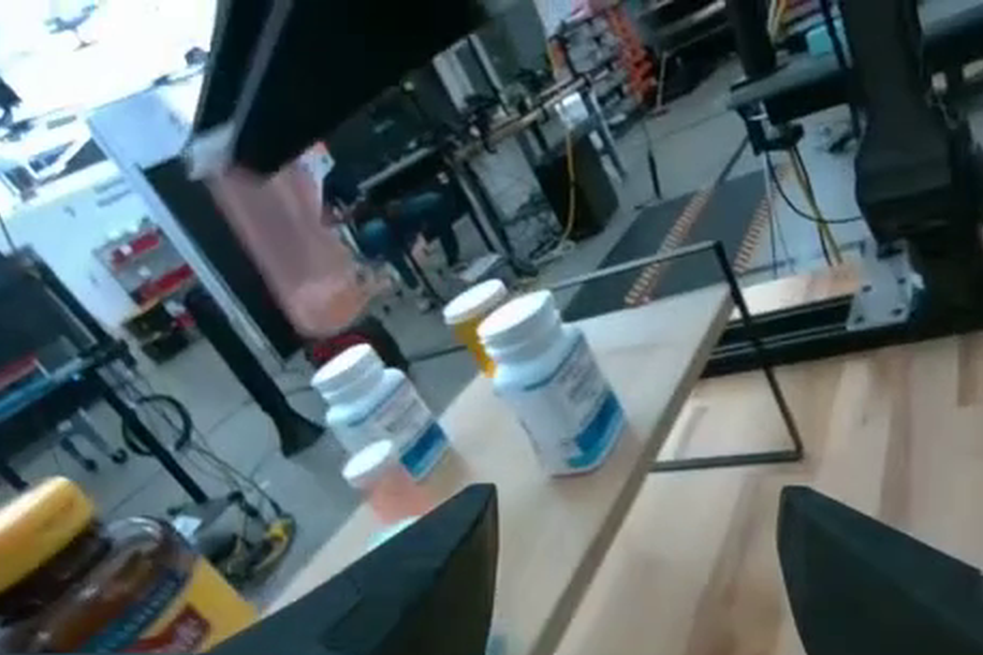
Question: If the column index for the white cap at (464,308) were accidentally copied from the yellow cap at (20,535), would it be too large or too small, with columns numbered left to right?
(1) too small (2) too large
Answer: 1

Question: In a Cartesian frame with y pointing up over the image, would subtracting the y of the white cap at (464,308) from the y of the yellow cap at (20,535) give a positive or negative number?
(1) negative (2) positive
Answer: 1

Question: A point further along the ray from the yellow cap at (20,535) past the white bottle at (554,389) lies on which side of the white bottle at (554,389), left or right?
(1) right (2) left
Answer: 1

